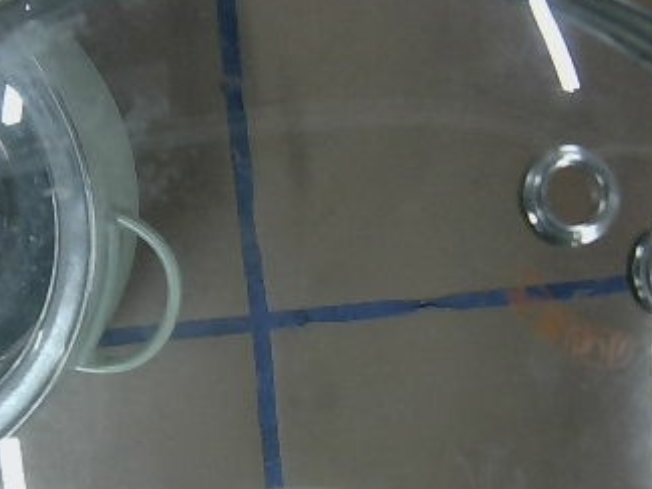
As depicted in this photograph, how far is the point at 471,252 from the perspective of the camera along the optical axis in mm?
468

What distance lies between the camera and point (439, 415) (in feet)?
1.679

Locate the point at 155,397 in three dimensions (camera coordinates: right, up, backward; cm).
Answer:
(-9.2, -8.3, -49.7)

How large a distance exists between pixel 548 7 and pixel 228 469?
415 mm

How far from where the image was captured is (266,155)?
44.5 cm

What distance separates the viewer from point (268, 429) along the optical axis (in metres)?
0.534

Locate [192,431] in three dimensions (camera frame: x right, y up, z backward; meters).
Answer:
(-0.073, -0.103, -0.504)

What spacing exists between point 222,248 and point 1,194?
13.5cm

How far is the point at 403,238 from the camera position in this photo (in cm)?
47.5

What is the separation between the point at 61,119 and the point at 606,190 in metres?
0.194

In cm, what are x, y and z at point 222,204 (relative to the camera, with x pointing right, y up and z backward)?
(-5.1, 2.0, -46.0)

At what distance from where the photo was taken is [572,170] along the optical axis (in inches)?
8.41

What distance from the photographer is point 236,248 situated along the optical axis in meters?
0.479

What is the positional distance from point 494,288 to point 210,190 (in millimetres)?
147

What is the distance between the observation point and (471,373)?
1.603 feet

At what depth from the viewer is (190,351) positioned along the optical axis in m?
0.507

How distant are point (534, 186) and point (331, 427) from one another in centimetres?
33.3
